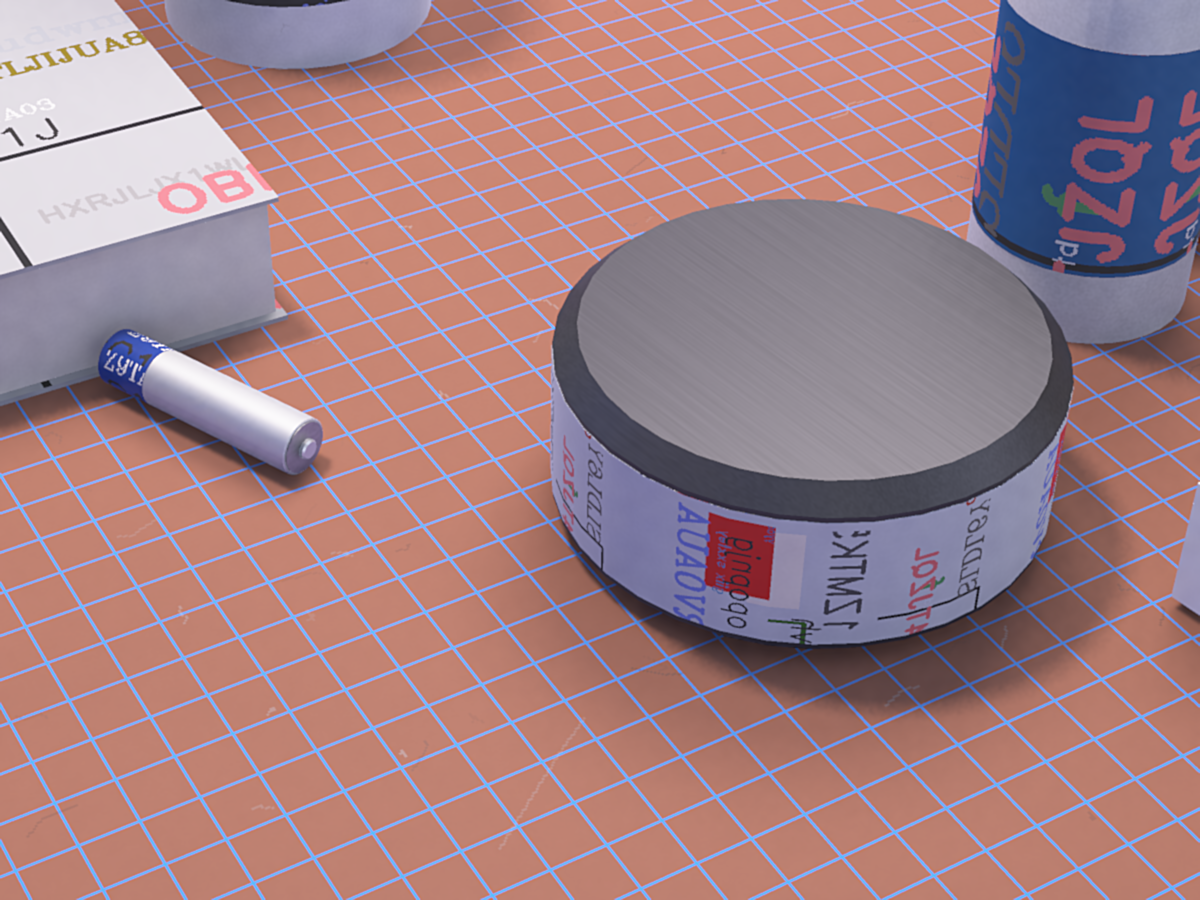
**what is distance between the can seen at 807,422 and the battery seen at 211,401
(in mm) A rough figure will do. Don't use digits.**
One hundred eight millimetres.

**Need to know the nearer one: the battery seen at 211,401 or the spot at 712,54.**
The battery seen at 211,401.

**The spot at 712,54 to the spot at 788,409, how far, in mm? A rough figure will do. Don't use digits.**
One hundred seventy-five millimetres.

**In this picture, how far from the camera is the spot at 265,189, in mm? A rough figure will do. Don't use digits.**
Four hundred twenty-six millimetres.

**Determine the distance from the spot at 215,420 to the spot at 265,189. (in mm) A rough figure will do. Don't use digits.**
Forty-seven millimetres.

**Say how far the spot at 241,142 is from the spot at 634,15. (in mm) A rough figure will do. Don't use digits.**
One hundred millimetres.

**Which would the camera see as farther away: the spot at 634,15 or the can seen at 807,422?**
The spot at 634,15.

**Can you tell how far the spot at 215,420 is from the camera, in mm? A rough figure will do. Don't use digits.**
Four hundred six millimetres.

